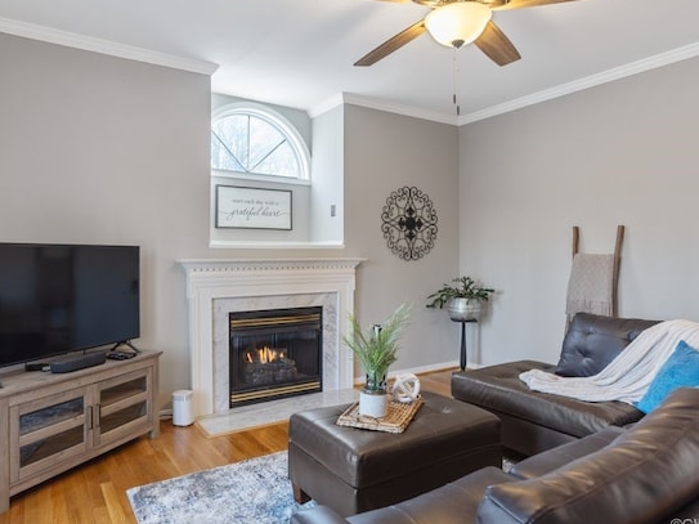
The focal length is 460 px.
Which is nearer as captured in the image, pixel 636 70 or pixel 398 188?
pixel 636 70

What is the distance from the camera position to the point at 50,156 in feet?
10.4

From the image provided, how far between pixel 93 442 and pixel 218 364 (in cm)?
116

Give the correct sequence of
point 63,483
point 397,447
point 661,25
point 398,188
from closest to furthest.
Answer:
point 397,447 < point 63,483 < point 661,25 < point 398,188

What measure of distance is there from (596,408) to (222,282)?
9.08 feet

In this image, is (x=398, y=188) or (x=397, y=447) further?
(x=398, y=188)

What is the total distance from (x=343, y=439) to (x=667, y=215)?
315 centimetres

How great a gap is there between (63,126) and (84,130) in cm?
13

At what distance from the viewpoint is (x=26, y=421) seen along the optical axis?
2.45 meters

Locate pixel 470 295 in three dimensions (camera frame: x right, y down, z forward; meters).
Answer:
(1.25, 0.35, 4.83)

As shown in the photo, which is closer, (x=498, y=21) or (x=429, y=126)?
(x=498, y=21)

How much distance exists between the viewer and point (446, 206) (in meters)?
5.26

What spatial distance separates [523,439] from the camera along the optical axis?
9.31 feet

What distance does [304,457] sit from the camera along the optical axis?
7.53ft

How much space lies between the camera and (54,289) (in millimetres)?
2771

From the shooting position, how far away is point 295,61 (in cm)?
367

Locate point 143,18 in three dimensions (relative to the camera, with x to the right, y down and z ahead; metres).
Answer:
(-1.33, -1.57, 2.98)

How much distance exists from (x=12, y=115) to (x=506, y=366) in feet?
12.6

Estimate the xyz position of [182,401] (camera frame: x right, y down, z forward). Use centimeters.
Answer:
(-127, 106, 348)

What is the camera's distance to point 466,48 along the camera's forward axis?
136 inches

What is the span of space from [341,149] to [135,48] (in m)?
1.94

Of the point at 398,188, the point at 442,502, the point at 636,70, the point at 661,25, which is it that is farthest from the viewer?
the point at 398,188

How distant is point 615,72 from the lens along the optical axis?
3891 millimetres
